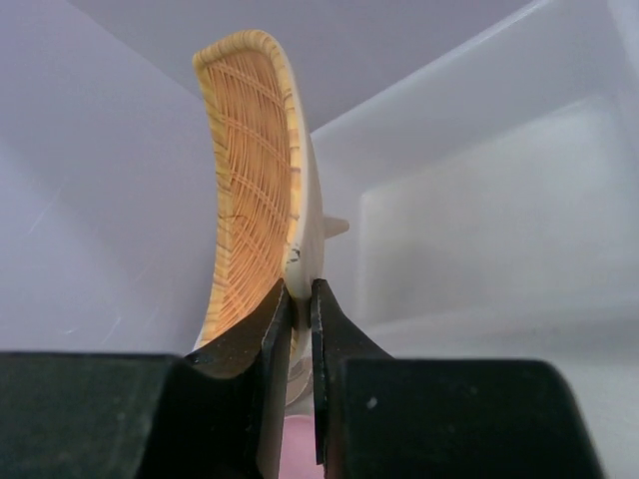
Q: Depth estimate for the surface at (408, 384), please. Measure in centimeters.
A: 3.3 cm.
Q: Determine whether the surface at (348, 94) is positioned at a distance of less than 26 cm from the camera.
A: Nope.
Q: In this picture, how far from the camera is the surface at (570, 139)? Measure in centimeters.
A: 42.0 cm.
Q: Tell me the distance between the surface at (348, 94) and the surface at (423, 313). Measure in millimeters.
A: 362 mm.
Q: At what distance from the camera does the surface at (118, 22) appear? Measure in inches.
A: 25.0 in.
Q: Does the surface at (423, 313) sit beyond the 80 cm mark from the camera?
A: Nope.
